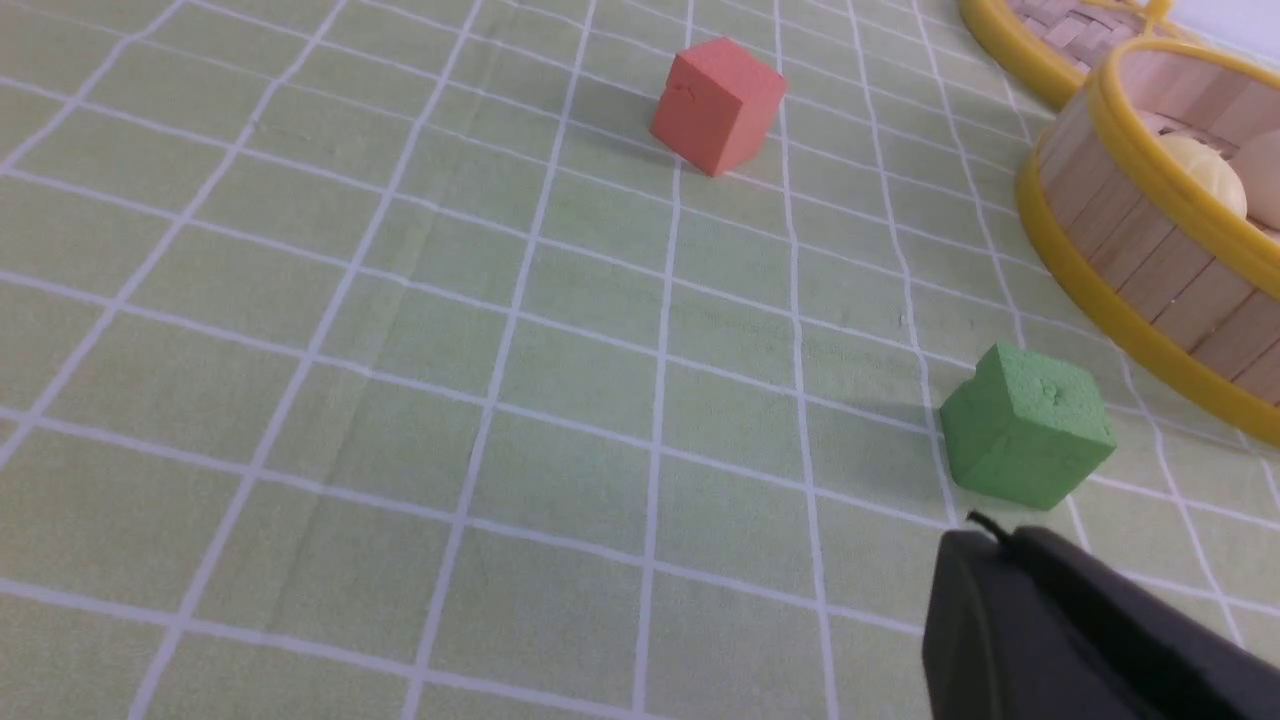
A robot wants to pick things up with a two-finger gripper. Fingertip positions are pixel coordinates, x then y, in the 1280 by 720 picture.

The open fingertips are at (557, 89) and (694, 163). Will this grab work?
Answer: No

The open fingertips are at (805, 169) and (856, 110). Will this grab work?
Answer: No

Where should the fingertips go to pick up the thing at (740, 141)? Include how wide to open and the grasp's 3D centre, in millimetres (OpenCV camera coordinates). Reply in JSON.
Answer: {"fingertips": [[636, 92], [785, 157]], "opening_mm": 66, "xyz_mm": [27, -101, 370]}

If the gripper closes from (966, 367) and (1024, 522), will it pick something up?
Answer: Yes

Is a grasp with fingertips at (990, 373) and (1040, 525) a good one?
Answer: Yes

